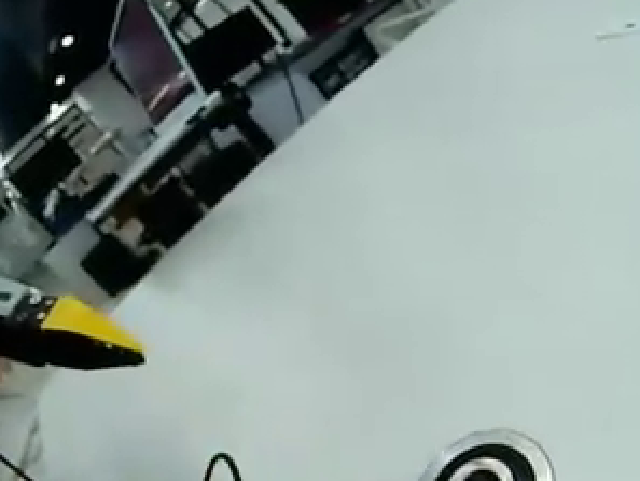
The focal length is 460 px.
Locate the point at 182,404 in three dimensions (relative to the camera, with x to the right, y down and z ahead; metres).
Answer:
(-0.082, 0.099, 0.255)

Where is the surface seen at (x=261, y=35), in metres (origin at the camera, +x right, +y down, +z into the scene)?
(-0.284, -1.160, 2.375)

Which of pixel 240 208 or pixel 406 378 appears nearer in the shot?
pixel 406 378

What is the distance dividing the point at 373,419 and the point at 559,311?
0.086 meters

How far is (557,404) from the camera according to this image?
0.427ft

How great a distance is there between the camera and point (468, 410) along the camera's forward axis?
0.490 ft

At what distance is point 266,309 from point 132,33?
1.955ft

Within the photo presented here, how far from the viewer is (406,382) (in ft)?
0.581

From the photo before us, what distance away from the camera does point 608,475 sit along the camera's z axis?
100 mm

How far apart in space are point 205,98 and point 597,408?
59.8 cm

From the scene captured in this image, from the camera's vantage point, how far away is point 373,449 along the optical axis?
0.517ft

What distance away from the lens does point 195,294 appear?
38.9 centimetres

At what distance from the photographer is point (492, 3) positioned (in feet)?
2.227

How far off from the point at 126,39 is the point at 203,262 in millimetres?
512

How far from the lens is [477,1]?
0.778 metres

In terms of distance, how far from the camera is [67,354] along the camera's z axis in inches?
6.49

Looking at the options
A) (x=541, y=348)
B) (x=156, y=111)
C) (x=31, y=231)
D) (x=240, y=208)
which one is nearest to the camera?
(x=541, y=348)

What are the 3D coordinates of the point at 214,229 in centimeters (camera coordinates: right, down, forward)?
(-12.1, -1.3, 51.5)

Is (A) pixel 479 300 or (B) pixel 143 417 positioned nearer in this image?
(A) pixel 479 300

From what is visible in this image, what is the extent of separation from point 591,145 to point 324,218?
0.206 meters

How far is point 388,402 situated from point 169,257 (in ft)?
1.376

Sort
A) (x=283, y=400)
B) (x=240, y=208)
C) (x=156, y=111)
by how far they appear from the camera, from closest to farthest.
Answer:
(x=283, y=400), (x=240, y=208), (x=156, y=111)

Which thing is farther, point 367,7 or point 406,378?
point 367,7
